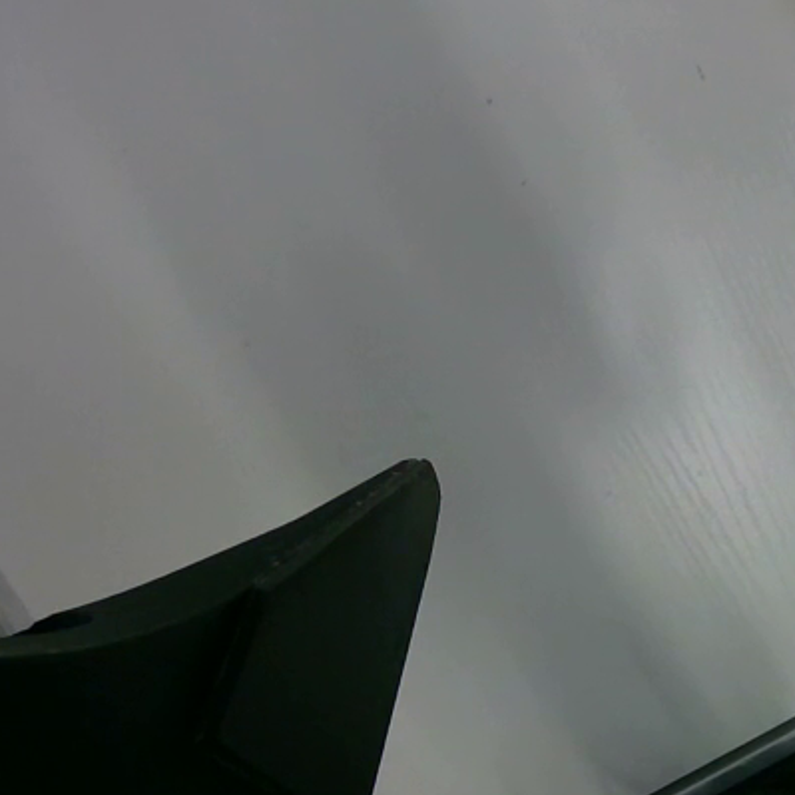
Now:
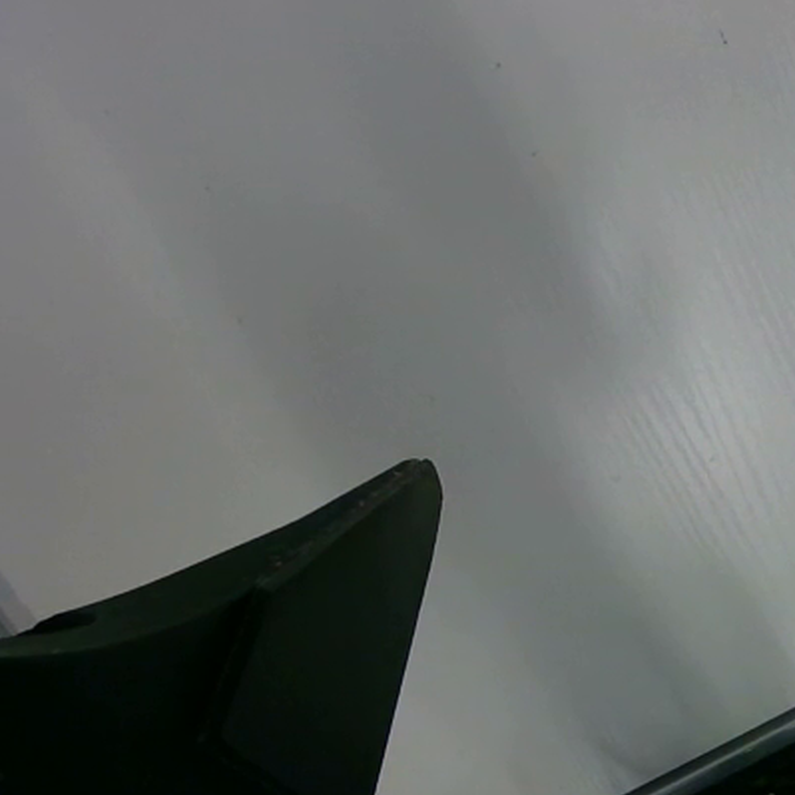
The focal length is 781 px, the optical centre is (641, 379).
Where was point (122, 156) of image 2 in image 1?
[141, 190]
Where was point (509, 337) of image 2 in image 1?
[502, 356]
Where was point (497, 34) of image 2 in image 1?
[489, 73]
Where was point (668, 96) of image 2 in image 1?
[650, 127]
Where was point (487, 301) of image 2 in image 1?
[481, 322]
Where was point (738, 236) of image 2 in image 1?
[719, 257]
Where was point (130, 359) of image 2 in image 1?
[144, 381]
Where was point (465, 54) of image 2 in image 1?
[460, 92]
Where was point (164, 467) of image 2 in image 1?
[173, 484]
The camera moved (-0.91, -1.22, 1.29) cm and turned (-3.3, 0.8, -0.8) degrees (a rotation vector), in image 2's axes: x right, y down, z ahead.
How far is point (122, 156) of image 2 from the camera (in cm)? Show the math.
In image 1: (141, 190)
Lens distortion: too large to triangulate
Depth by eye ≈ 27.9 cm
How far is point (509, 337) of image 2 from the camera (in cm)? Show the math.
In image 1: (502, 356)
Lens distortion: small
With the camera's turn undone = (502, 356) rotated by (3.3, -0.8, 0.8) degrees = (491, 309)
Parallax in y = 309 − 337 = -28 px
Pixels from centre = 309 − 379 = -70 px
Depth = (focal length × move down − pixels from centre × move ahead) / parallax = (781 × (-1.22) − (-70) × 1.29) / (-28) = (-952.82 − (-90.3)) / (-28) = -862.52 / (-28) = 30.8 cm
